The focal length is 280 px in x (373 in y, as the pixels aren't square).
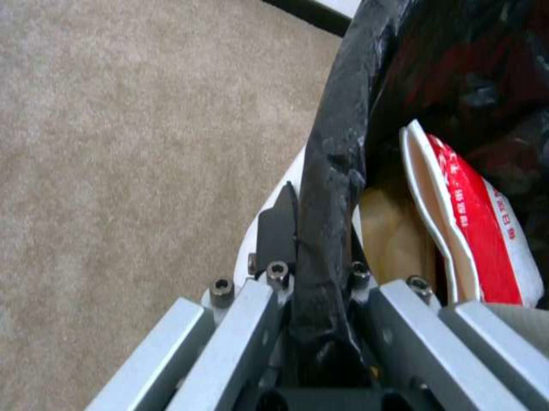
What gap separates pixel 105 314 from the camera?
40.3cm

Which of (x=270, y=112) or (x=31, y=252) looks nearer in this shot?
(x=31, y=252)

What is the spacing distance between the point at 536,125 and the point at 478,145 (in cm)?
3.1

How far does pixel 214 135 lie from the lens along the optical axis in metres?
0.58

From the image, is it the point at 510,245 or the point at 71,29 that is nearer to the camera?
the point at 510,245

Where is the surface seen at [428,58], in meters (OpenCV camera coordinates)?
(0.089, -0.063, 0.158)

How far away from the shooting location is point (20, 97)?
1.536 feet

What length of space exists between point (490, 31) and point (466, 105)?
39 millimetres

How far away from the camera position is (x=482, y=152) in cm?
19.6

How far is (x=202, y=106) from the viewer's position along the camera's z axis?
0.60 meters

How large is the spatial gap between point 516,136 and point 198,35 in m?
0.66

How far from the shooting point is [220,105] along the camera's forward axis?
0.62m

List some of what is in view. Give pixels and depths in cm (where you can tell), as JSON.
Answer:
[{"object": "red-and-white slipper", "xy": [477, 228], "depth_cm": 17.1}, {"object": "trash bin", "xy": [329, 170]}]

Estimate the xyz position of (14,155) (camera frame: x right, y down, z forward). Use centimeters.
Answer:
(-40.7, -5.9, 43.4)

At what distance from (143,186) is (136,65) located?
21.9cm

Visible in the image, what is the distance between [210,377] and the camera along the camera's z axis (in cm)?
6.2

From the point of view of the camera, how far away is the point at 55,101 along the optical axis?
19.18 inches

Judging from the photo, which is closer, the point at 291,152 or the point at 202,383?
the point at 202,383
